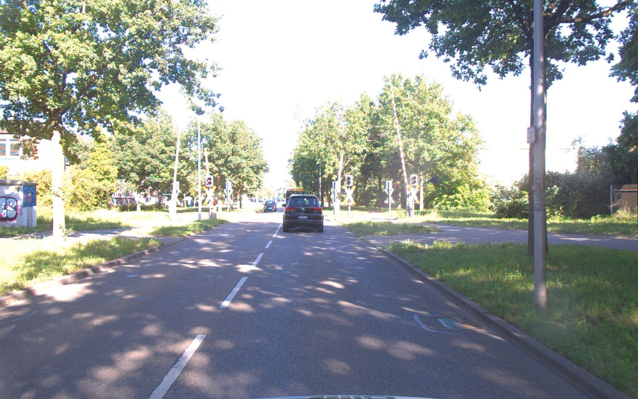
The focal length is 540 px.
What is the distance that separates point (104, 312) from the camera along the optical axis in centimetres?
757

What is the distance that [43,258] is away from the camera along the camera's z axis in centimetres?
1331

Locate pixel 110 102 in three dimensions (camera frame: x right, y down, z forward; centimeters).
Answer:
(-712, -297, 1787)

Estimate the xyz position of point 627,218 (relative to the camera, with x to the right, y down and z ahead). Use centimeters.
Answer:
(1367, 98, 2417)

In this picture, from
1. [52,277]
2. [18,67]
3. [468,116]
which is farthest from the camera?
[468,116]

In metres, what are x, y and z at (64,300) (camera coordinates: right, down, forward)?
(-4.16, 1.60, 8.61)

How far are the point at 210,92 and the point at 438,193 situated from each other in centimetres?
4073

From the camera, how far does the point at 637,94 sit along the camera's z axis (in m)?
28.2

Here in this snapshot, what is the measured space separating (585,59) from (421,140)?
118 ft

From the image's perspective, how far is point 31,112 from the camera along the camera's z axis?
1934cm

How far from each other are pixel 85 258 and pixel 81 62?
5.34m

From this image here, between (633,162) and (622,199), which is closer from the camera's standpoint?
(633,162)

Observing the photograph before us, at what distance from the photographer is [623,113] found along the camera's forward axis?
27784 mm

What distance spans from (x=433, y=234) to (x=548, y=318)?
15437 millimetres

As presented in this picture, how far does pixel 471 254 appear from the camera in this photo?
12.2m

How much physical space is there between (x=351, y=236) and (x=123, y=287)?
12.8 meters

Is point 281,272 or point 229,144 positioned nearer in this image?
point 281,272

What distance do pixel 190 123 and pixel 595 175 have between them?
40.5 m

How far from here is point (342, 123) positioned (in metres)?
58.4

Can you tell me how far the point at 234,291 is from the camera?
8820mm

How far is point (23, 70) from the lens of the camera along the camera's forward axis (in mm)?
13042

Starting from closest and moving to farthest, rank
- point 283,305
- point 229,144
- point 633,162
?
point 283,305 → point 633,162 → point 229,144

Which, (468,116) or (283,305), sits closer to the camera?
(283,305)
